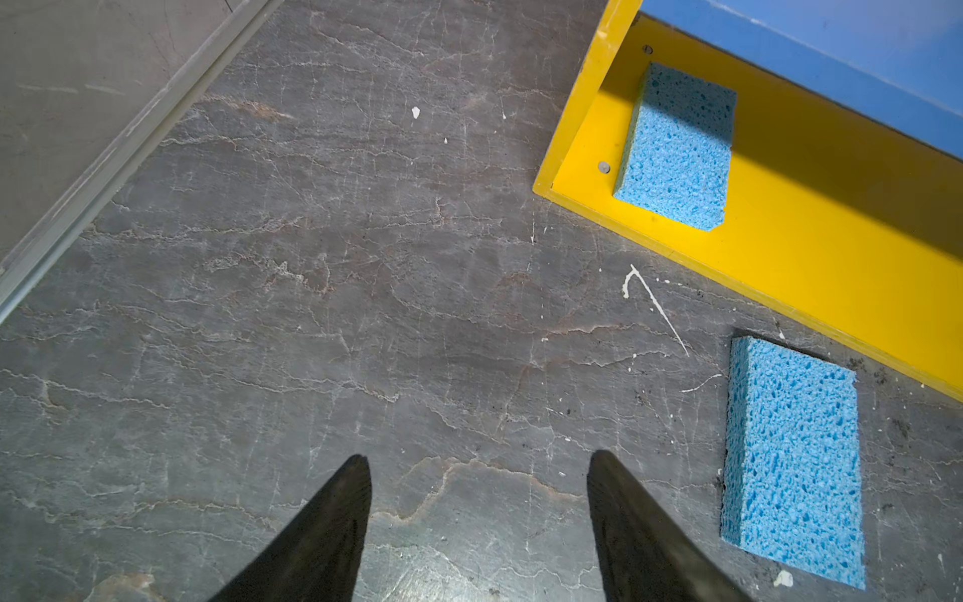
<question>Which way, right or left, should the white scratch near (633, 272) be pushed, as seen from the camera, to bring it to the middle of the picture?</question>
<answer>left</answer>
<question>Suppose the planner mirrors the frame horizontally. Which side, left or right, holds the white scratch?</question>
<answer>left</answer>
<question>Does the right half of the photo contain less or more of the blue sponge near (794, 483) than the left half?</question>
<answer>more</answer>
<question>If the blue sponge gets towed away from the middle of the image, which side goes first, right or left?</question>
<answer>right</answer>
